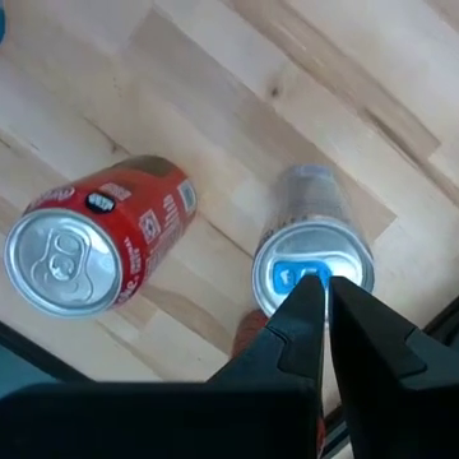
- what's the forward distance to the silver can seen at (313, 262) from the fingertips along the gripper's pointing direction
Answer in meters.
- About 0.061 meters.
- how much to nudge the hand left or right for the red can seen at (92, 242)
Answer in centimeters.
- Left by 10.2 centimeters.
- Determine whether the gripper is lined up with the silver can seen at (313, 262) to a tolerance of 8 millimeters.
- No.
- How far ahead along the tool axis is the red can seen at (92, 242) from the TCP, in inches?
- About 3.0 inches.
